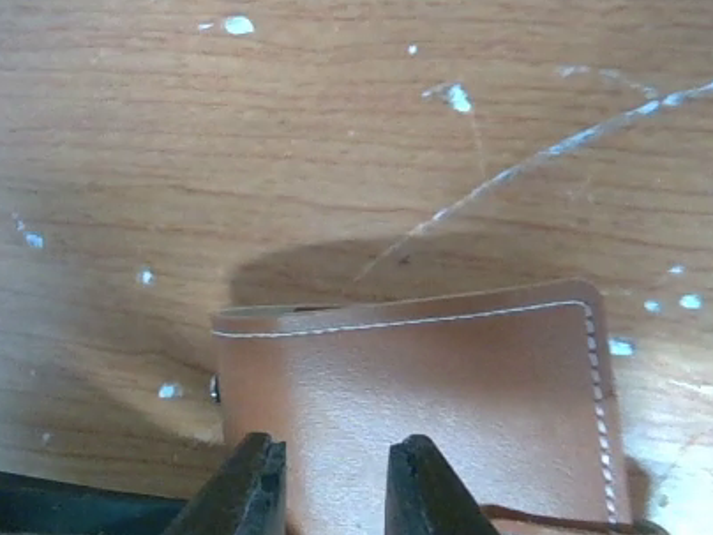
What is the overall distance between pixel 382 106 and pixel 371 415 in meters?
0.061

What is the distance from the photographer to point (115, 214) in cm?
15.9

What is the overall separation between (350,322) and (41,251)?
83mm

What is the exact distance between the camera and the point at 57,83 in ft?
0.516

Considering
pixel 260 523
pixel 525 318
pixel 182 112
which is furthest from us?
pixel 182 112

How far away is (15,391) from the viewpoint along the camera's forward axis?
6.87 inches

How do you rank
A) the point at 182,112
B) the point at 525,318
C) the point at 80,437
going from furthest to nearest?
the point at 80,437 → the point at 182,112 → the point at 525,318

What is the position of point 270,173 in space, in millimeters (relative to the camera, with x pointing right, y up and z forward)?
(-18, 20, 148)

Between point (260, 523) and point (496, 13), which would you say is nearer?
point (260, 523)

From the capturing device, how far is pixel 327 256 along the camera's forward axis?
147 millimetres

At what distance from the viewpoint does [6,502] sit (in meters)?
0.141

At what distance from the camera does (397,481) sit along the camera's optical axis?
83 mm

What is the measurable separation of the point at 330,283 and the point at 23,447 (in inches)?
3.76

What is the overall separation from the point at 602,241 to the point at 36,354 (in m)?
0.135

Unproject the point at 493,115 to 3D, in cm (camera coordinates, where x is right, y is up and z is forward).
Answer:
(2.7, 3.0, 13.4)

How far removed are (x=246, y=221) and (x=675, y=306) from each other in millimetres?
88

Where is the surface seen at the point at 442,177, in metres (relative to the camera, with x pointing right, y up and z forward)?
(0.017, 0.018, 0.139)

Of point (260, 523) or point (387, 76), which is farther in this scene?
point (387, 76)

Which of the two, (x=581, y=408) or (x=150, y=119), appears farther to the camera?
(x=150, y=119)

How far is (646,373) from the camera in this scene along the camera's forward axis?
135 millimetres

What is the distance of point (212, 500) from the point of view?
7.1 cm

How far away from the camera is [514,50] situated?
131mm

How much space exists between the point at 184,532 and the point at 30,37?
13.6cm
